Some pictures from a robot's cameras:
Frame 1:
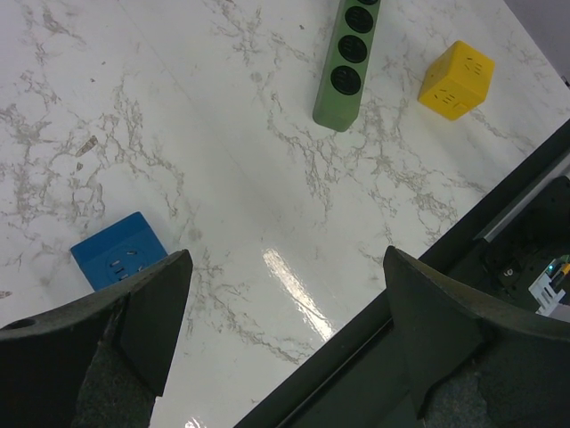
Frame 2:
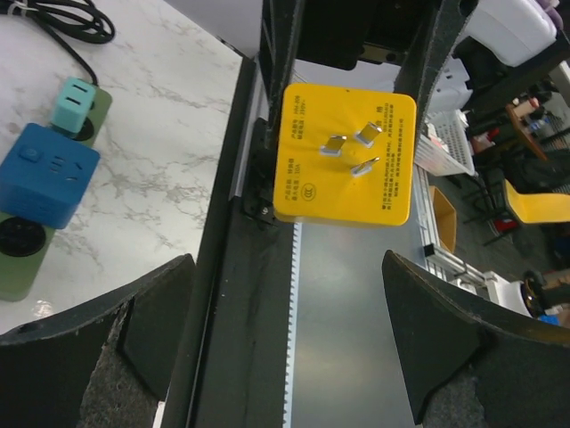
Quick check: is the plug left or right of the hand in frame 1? left
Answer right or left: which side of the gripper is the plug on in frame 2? left
